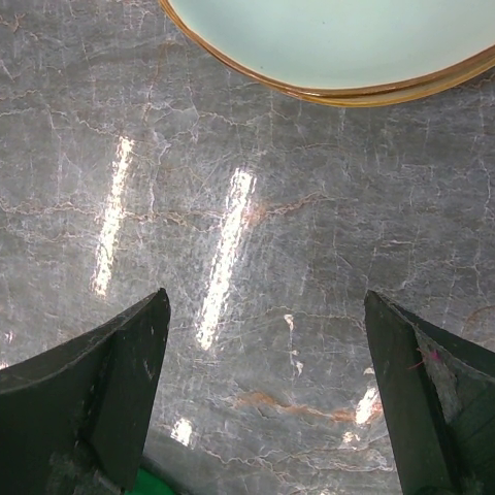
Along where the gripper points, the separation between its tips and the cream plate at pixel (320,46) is 7.4 cm.
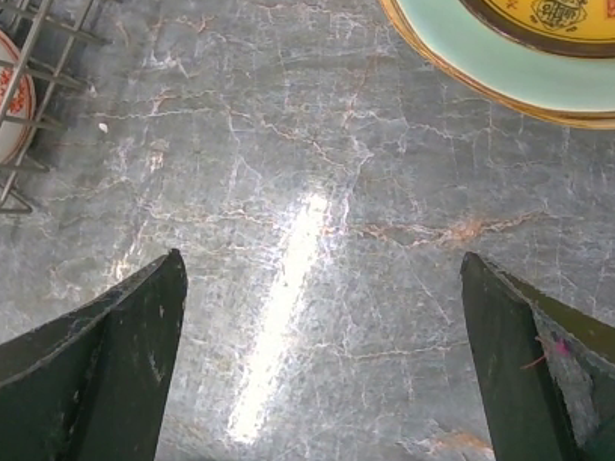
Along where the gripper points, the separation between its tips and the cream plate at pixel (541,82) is 11.1 cm.
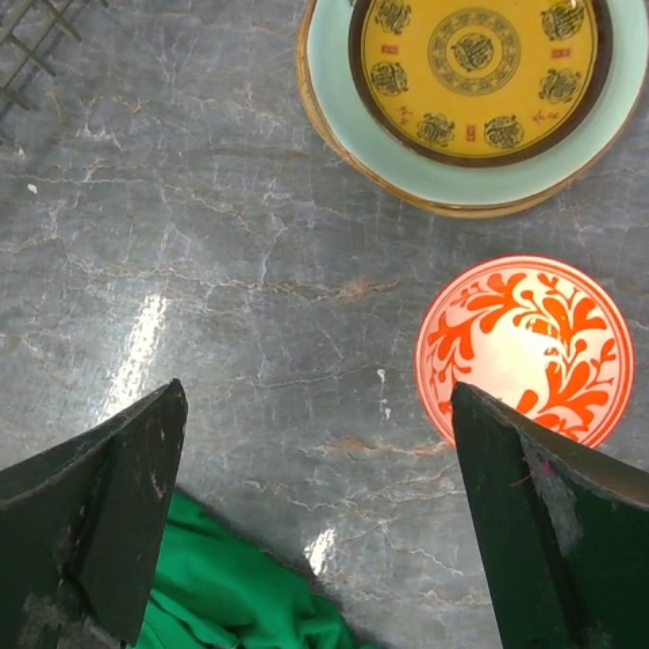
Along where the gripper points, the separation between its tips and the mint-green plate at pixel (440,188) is 17.9 cm.
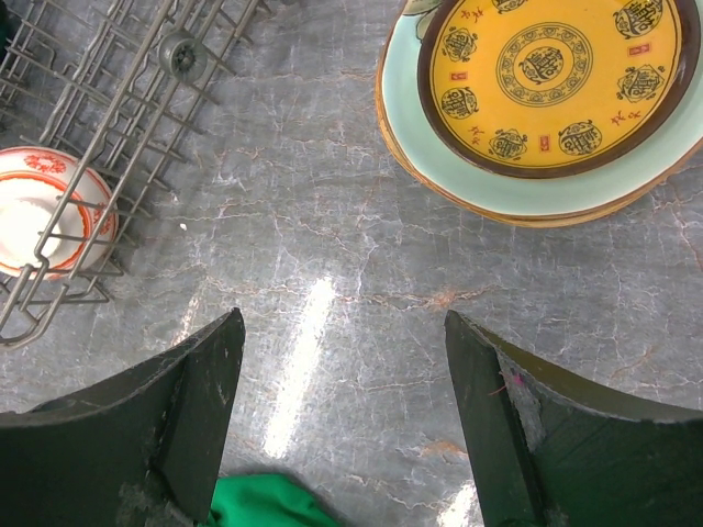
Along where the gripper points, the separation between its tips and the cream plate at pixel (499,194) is 11.7 cm.
